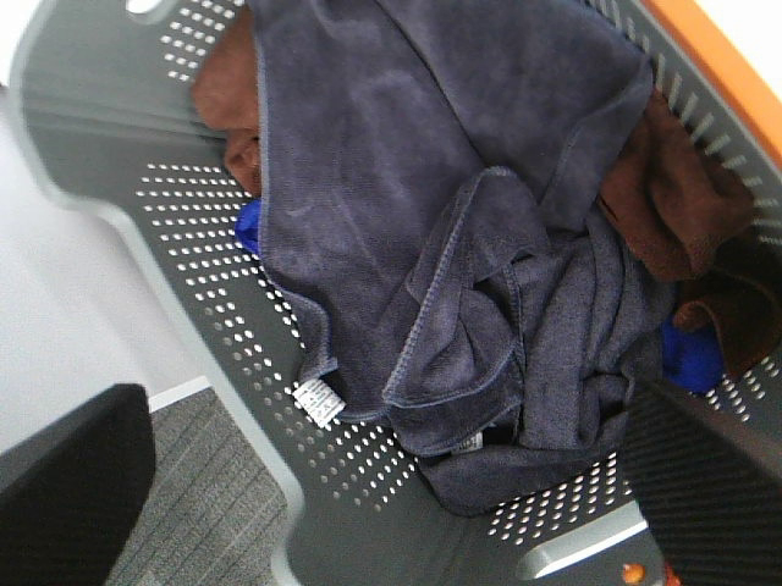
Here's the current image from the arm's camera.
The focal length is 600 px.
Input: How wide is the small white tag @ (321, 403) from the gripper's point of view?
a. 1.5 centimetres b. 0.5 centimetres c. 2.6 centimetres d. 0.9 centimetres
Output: c
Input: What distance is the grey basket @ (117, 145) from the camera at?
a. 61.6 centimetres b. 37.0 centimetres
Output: b
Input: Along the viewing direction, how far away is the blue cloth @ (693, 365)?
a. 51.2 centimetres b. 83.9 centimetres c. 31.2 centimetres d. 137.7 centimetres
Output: c
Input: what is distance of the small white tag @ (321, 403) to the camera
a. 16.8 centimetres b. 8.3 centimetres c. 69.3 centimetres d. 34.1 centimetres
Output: d
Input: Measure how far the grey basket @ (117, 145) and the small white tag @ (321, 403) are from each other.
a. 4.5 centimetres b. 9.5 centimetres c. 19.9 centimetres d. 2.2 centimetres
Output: c
